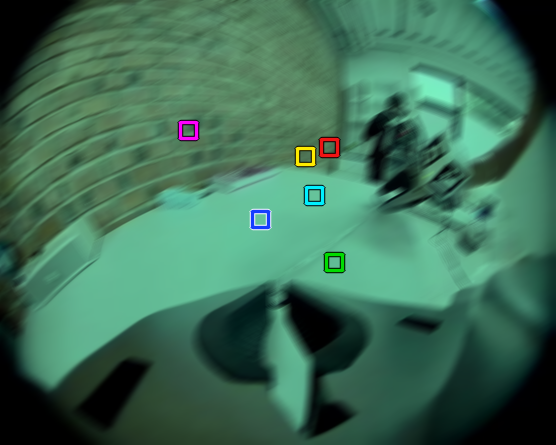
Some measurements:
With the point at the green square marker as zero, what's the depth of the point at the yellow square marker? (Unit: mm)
870
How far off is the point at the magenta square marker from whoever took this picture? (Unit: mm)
331
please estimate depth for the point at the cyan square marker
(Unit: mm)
351
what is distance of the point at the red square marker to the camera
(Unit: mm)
1490
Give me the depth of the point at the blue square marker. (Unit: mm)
254
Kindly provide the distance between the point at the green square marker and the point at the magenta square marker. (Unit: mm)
533
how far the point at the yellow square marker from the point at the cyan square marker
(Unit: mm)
842
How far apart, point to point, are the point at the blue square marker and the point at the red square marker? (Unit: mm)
1707
